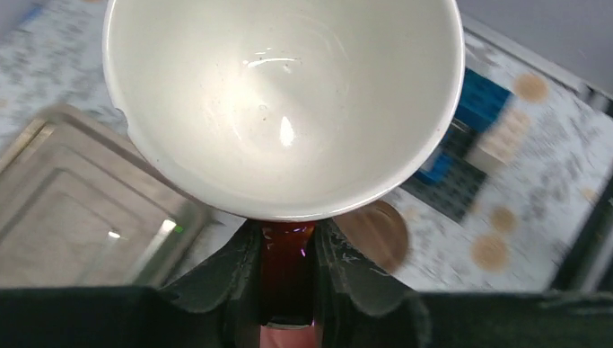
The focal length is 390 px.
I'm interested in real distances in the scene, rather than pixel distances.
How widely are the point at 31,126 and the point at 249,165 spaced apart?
44.3cm

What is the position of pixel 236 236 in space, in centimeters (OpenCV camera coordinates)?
(-2.0, 1.8, 10.9)

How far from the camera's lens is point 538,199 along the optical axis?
0.43 meters

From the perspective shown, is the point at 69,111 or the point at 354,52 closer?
the point at 354,52

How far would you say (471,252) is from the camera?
41.3 cm

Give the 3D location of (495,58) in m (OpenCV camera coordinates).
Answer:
(0.242, -0.148, 0.494)

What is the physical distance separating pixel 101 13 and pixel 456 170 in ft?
1.63

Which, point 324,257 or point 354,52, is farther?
point 354,52

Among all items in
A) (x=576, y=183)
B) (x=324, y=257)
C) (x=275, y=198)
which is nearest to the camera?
(x=324, y=257)

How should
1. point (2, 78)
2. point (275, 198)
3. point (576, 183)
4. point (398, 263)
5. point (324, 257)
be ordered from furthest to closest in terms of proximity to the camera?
point (2, 78) > point (576, 183) > point (398, 263) > point (275, 198) > point (324, 257)

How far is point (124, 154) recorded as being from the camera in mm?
443

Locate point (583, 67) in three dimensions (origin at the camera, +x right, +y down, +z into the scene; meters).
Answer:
(0.359, -0.137, 0.500)

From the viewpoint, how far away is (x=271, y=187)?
0.431ft

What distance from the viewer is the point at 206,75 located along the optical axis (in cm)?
14.7

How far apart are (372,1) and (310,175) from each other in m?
0.07

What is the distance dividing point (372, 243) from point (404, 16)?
11.99 inches

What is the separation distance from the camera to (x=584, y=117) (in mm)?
465

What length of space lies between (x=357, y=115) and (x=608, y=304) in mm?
118

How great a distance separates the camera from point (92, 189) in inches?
16.93

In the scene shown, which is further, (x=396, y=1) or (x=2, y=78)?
(x=2, y=78)

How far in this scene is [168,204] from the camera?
42.6 cm

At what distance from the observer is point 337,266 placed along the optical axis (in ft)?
0.29

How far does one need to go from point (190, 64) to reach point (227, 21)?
0.02 metres
